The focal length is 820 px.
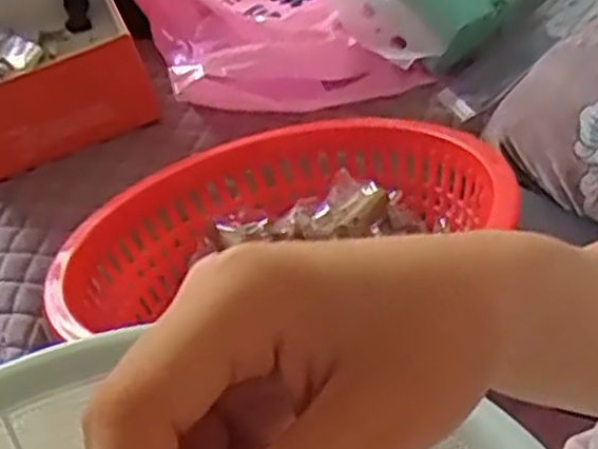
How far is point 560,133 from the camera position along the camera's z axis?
25.64 inches

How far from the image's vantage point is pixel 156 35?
928 mm

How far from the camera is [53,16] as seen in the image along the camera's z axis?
106.4cm

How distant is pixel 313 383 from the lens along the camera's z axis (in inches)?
6.91

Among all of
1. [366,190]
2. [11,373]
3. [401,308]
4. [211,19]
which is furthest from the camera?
[211,19]

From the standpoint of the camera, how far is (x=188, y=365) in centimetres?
16.0

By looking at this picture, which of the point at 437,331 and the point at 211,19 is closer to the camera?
the point at 437,331

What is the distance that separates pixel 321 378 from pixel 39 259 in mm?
609

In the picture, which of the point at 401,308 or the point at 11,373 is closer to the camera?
the point at 401,308

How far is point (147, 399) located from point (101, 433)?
10 mm

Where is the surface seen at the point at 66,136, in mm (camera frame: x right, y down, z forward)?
(-218, -82, 796)

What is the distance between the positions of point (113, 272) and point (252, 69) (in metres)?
0.243

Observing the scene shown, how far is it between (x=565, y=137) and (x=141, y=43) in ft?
1.662

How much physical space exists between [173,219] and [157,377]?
540 mm

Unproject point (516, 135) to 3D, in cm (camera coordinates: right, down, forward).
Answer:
(18.5, -7.6, 68.9)

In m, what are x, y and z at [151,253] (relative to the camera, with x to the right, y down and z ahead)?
(-0.119, 0.024, 0.677)

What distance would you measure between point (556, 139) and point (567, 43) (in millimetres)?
119

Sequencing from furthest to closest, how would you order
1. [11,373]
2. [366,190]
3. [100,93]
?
[100,93] > [366,190] > [11,373]

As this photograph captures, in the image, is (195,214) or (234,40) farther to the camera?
(234,40)

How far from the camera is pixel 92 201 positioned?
0.793 metres

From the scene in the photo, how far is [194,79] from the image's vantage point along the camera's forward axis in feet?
2.488

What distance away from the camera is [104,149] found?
0.816m

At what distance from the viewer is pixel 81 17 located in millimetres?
994
